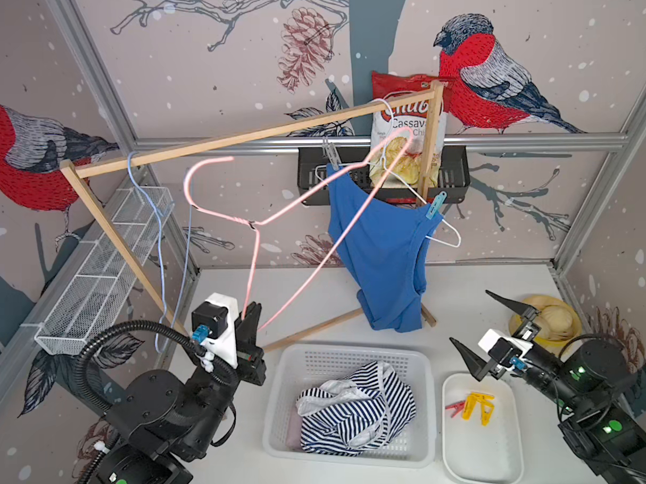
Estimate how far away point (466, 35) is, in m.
0.81
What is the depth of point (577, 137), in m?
0.96
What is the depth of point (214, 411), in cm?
45.7
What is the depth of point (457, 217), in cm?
118.5
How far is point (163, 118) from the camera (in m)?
0.90
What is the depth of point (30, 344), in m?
0.63
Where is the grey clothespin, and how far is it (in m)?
(336, 161), 0.817 m
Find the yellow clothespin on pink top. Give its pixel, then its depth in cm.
(487, 407), 93.4 cm
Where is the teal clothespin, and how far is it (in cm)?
(436, 203), 70.9 cm
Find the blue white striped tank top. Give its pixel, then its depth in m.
(364, 412), 0.777 m
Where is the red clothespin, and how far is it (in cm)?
(457, 407), 92.2 cm
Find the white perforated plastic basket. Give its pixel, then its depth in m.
(296, 367), 0.921 m
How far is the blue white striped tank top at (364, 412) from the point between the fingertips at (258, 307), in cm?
34.5
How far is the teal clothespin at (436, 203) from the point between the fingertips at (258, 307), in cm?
37.5
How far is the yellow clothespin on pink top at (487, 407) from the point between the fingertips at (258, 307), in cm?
64.2
